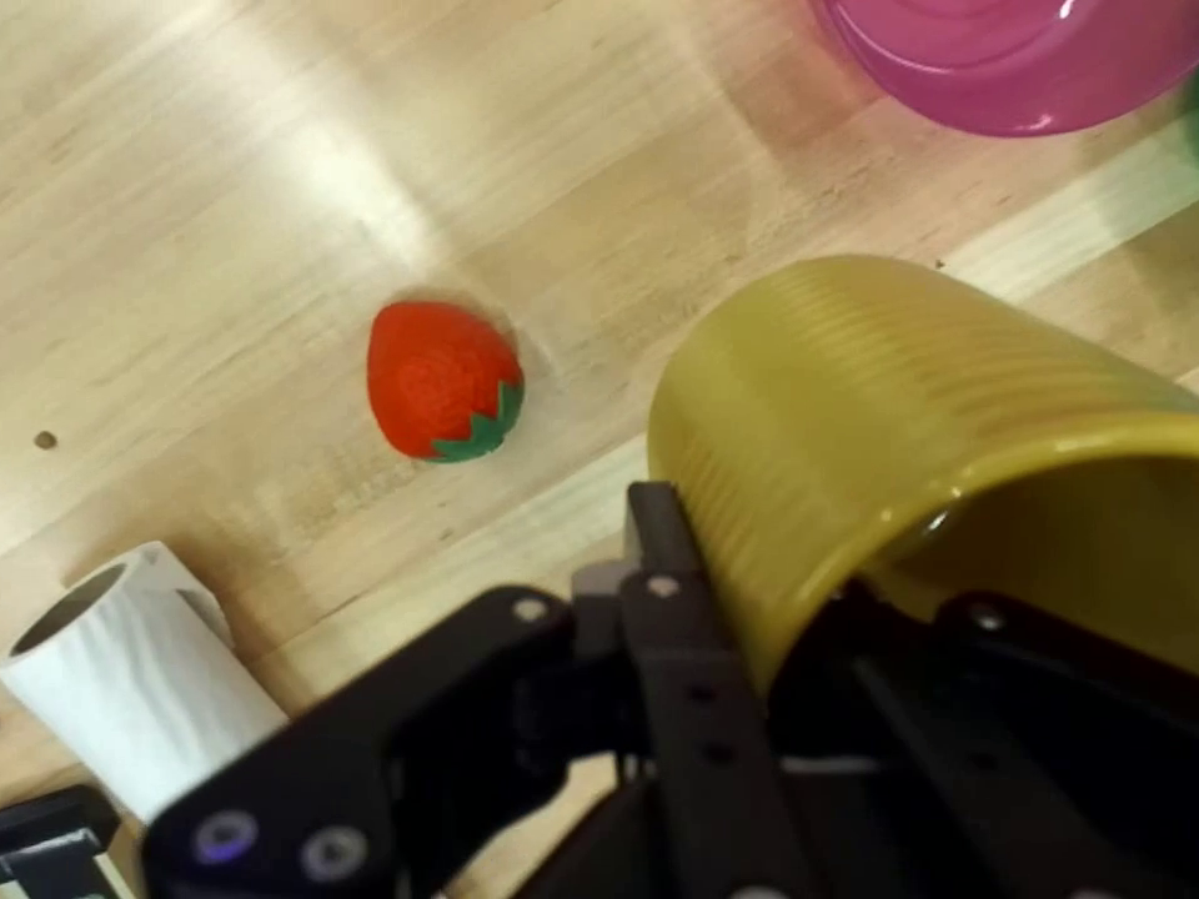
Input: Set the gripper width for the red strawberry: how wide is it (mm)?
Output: approximately 45 mm
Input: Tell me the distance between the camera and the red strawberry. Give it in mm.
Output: approximately 251 mm
